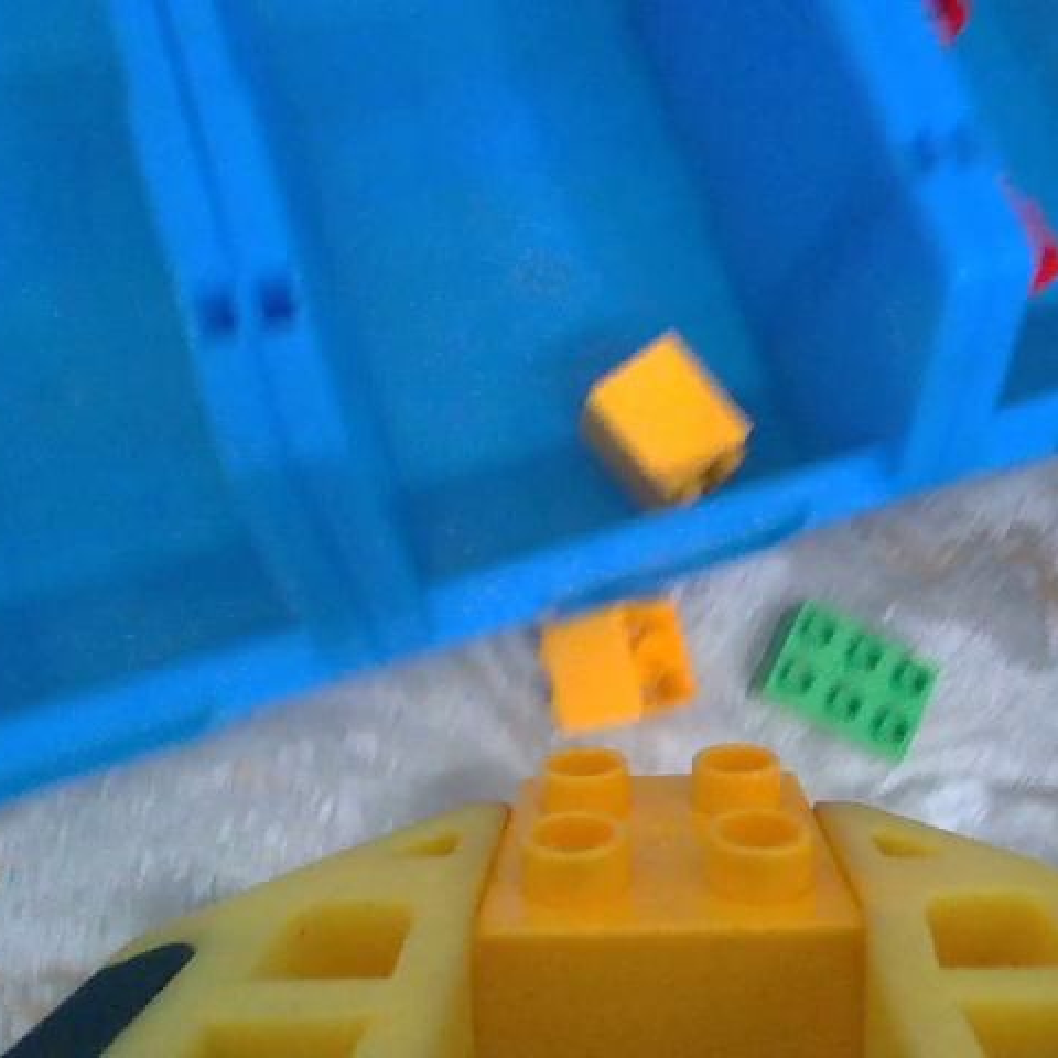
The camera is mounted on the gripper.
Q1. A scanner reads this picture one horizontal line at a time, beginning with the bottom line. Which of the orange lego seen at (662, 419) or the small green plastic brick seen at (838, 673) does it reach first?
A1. the small green plastic brick

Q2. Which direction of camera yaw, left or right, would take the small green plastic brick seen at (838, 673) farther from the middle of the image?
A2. left

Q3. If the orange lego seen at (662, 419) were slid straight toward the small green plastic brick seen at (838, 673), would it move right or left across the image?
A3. right

